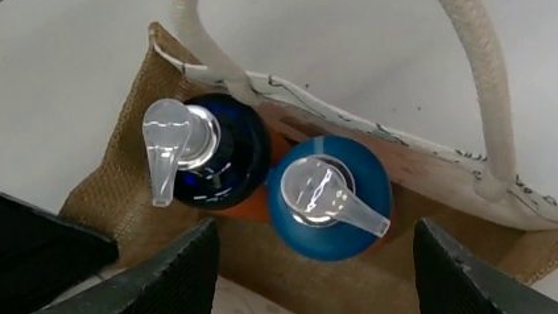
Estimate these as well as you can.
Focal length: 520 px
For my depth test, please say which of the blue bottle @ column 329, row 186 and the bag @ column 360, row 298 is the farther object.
The bag.
